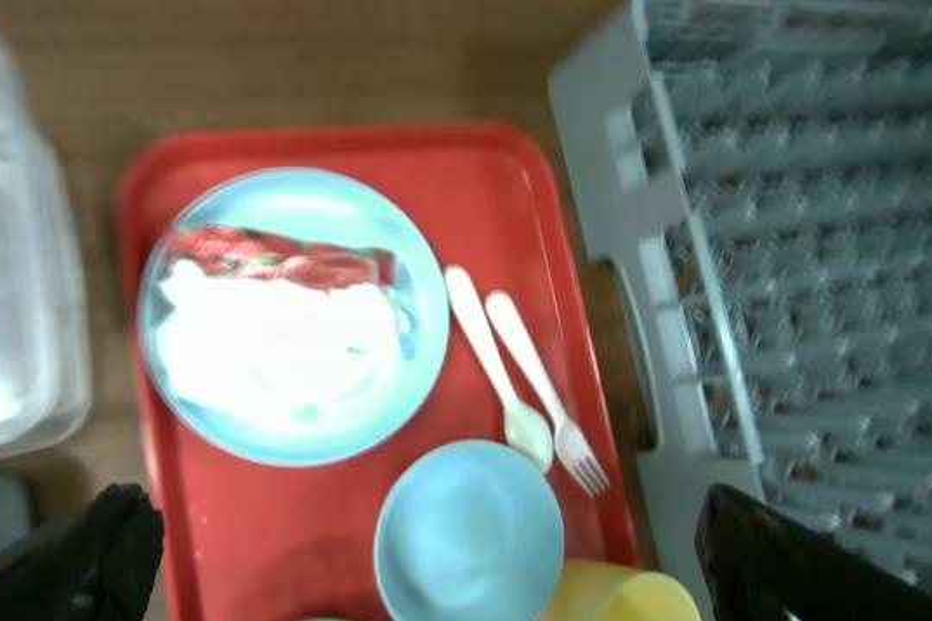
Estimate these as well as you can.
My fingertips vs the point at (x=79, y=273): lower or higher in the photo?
lower
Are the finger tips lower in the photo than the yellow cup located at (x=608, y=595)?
no
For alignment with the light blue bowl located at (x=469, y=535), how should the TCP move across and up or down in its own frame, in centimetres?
right 2.6 cm and down 22.2 cm
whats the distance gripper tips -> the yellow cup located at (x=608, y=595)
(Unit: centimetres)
approx. 26.9 cm
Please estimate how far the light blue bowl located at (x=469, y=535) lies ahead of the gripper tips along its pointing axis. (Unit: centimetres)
approx. 19.8 cm
